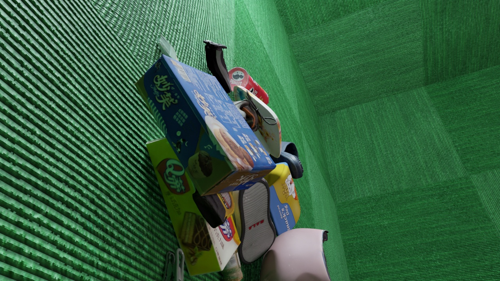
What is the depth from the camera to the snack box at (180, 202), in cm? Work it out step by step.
Edge pixels: (164, 138), (209, 272)
Physical span across the line of sight ≈ 24.3 cm
Span in the image = sqrt((209 - 164)^2 + (272 - 138)^2) = 141 px
Focal length ≈ 360 px
Distance = focal length * physical span / span in the image = 360 * 24.3 / 141 = 62.0 cm
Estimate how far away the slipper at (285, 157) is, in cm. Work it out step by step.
Edge pixels: (270, 154), (297, 178)
Physical span across the line of sight ≈ 11.7 cm
Span in the image = sqrt((297 - 270)^2 + (178 - 154)^2) = 36 px
Distance = focal length * physical span / span in the image = 360 * 11.7 / 36 = 117.0 cm
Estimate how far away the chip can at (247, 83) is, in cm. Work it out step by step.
Edge pixels: (229, 77), (268, 96)
Physical span across the line of sight ≈ 13.6 cm
Span in the image = sqrt((268 - 229)^2 + (96 - 77)^2) = 43 px
Distance = focal length * physical span / span in the image = 360 * 13.6 / 43 = 113.9 cm
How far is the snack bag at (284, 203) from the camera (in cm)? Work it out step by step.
Edge pixels: (276, 163), (292, 228)
Physical span across the line of sight ≈ 18.8 cm
Span in the image = sqrt((292 - 276)^2 + (228 - 163)^2) = 67 px
Distance = focal length * physical span / span in the image = 360 * 18.8 / 67 = 101.0 cm
